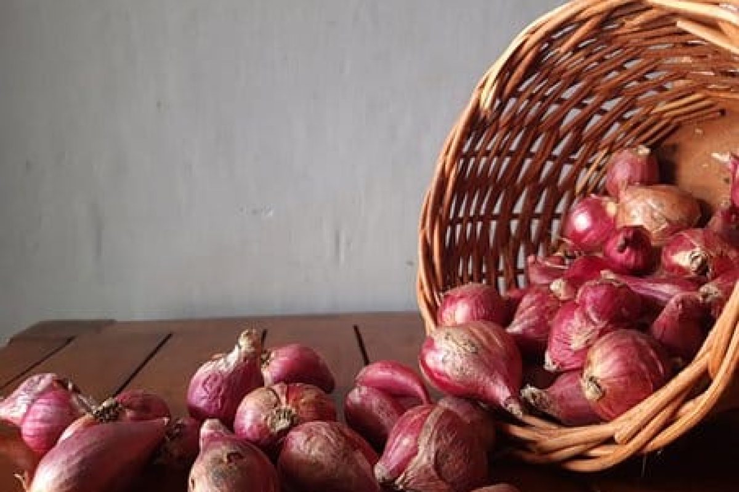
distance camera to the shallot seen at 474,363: 47 centimeters
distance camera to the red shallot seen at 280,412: 46 centimeters
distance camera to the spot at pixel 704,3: 43 centimeters
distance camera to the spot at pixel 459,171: 58 centimeters
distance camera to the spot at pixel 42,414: 47 centimeters
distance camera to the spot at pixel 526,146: 60 centimeters
